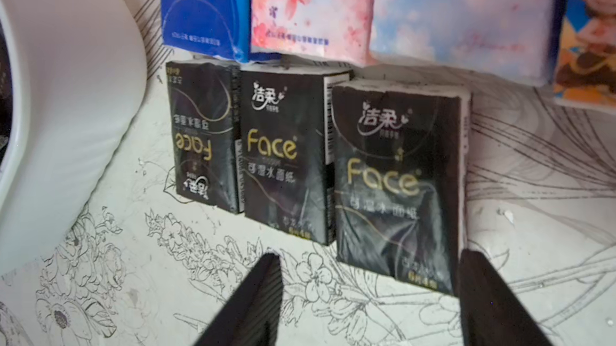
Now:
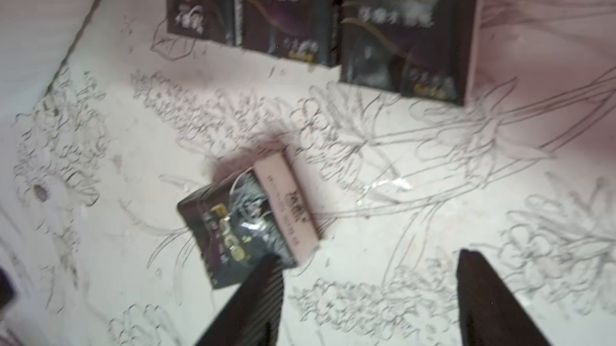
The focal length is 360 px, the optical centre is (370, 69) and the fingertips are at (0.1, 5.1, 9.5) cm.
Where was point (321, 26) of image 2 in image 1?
[316, 207]
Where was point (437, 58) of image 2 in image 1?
[426, 250]
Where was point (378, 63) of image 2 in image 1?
[372, 249]
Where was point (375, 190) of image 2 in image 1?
out of view
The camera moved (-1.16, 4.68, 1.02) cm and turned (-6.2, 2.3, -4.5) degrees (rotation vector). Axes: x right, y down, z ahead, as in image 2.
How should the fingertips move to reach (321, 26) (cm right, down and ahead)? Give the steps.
Same point in image 1: (316, 207)
Lens distortion: small, but non-square pixels can throw off triangulation
Depth ≈ 13.0 cm
Right of the camera ≈ -1.8 cm
Down from the camera ≈ -1.4 cm
Offset = (right, down, depth) - fingertips = (-1.8, -1.4, 13.0) - (0.1, 5.1, 9.5) = (-1.9, -6.5, 3.5) cm
If I closed now, would that point be between the fingertips? no
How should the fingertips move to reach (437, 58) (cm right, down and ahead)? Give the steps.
Same point in image 1: (426, 250)
Lens distortion: small, but non-square pixels can throw off triangulation
Depth ≈ 11.4 cm
Right of the camera = (x - centre x) * depth / focal length = (437 - 370) * 11.4 / 360 = 2.1 cm
Down from the camera = (y - centre y) * depth / focal length = (58 - 69) * 11.4 / 360 = -0.3 cm
Offset = (right, down, depth) - fingertips = (2.1, -0.3, 11.4) - (0.1, 5.1, 9.5) = (2.0, -5.4, 1.9) cm
If I closed now, would that point be between the fingertips? no
